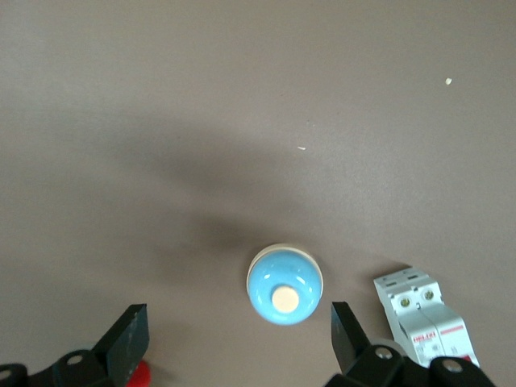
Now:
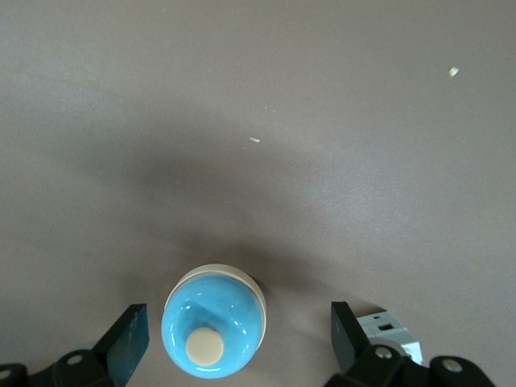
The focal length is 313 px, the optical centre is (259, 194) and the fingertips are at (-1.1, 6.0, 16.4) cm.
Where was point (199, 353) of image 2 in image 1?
[282, 304]
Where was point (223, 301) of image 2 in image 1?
[292, 267]
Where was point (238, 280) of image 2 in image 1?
[298, 252]
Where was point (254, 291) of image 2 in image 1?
[311, 259]
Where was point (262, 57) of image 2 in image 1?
[301, 85]
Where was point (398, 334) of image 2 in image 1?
[422, 280]
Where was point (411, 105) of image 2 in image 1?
[417, 110]
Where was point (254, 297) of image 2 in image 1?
[312, 263]
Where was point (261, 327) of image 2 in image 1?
[320, 285]
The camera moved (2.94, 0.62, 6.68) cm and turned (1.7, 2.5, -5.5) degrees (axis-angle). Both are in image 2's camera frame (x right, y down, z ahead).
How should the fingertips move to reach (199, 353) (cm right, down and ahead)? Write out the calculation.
Match in image 1: (282, 304)
Lens distortion: small
Corrected for the turn = (282, 304) rotated by (-1.7, -2.5, 5.5) degrees = (257, 315)
Shift in x = 257 - 199 = 58 px
Pixels from centre = 257 - 259 = -2 px
Depth = (focal length * move right - pixels from centre * move ahead) / shift = (313 * 2.94 - (-2) * 6.68) / 58 = (920.22 - (-13.36)) / 58 = 933.58 / 58 = 16.1 cm
Right of the camera = (x - centre x) * depth / focal length = (199 - 259) * 16.1 / 313 = -3.1 cm
Down from the camera = (y - centre y) * depth / focal length = (353 - 194) * 16.1 / 313 = 8.2 cm
Offset = (right, down, depth) - fingertips = (-3.1, 8.2, 16.1) - (-1.1, 6.0, 16.4) = (-2.0, 2.2, -0.3) cm
Would the fingertips close on that exact spot? no
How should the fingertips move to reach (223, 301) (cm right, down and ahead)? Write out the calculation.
Match in image 1: (292, 267)
Lens distortion: small
Corrected for the turn = (292, 267) rotated by (-1.7, -2.5, 5.5) degrees = (271, 279)
Shift in x = 271 - 223 = 48 px
Pixels from centre = 271 - 259 = 12 px
Depth = (focal length * move right - pixels from centre * move ahead) / shift = (313 * 2.94 - 12 * 6.68) / 48 = (920.22 - 80.16) / 48 = 840.06 / 48 = 17.5 cm
Right of the camera = (x - centre x) * depth / focal length = (223 - 259) * 17.5 / 313 = -2.0 cm
Down from the camera = (y - centre y) * depth / focal length = (301 - 194) * 17.5 / 313 = 6.0 cm
Offset = (right, down, depth) - fingertips = (-2.0, 6.0, 17.5) - (-1.1, 6.0, 16.4) = (-0.9, 0.0, 1.1) cm
Would the fingertips close on that exact spot? maybe
